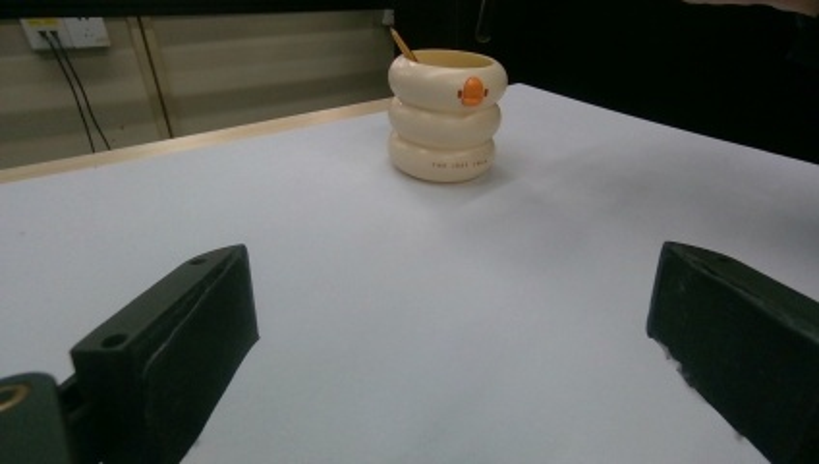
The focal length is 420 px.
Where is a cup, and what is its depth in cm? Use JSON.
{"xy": [447, 86], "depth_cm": 32.8}
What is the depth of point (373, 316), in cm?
23.8
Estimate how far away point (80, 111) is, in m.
1.207
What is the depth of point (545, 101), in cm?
62.0
